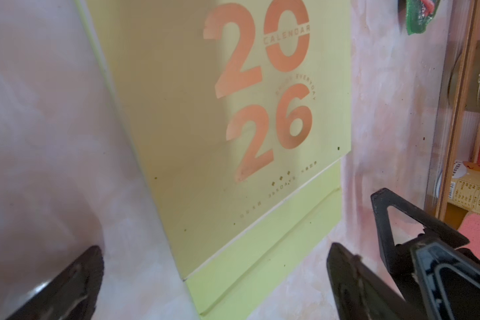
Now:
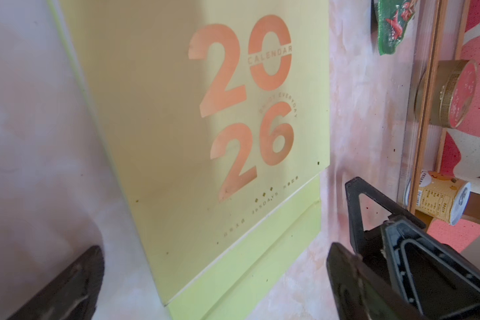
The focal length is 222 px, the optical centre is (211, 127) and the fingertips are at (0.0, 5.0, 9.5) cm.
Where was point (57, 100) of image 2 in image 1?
[80, 80]
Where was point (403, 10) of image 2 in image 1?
out of view
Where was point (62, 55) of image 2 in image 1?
[85, 38]
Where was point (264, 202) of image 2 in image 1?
[282, 185]
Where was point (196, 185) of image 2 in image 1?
[212, 165]
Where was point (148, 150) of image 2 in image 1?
[165, 129]
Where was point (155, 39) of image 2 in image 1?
[171, 20]
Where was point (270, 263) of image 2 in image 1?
[288, 249]
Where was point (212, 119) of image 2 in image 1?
[227, 100]
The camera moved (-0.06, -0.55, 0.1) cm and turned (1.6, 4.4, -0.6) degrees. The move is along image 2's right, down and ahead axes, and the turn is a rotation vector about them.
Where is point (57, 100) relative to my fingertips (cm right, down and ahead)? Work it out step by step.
Same point in image 1: (80, 80)
Lens distortion: small
Corrected for the turn = (80, 80) rotated by (-1.6, -4.4, 0.6) degrees = (57, 83)
Disparity in y = 83 − 100 = -17 px
Pixels from centre = 83 − 127 = -44 px
Depth = (focal length × move down − pixels from centre × move ahead) / disparity = (222 × (-0.55) − (-44) × 0.1) / (-17) = (-122.1 − (-4.4)) / (-17) = -117.7 / (-17) = 6.9 cm
Right of the camera = (x − centre x) × depth / focal length = (57 − 211) × 6.9 / 222 = -4.8 cm
Down from the camera = (y − centre y) × depth / focal length = (100 − 127) × 6.9 / 222 = -0.8 cm
Offset = (right, down, depth) − fingertips = (-4.8, -0.8, 6.9) − (0.0, 5.0, 9.5) = (-4.8, -5.8, -2.6) cm
Would closing now pinch that exact spot? no
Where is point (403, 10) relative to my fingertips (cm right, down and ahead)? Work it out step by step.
Same point in image 1: out of view, so can't triangulate
Estimated depth ≈ 19.7 cm
Right of the camera ≈ 17.2 cm
Down from the camera ≈ -9.8 cm
Offset = (right, down, depth) − fingertips = (17.2, -9.8, 19.7) − (0.0, 5.0, 9.5) = (17.2, -14.8, 10.2) cm
Would closing now pinch that exact spot? no
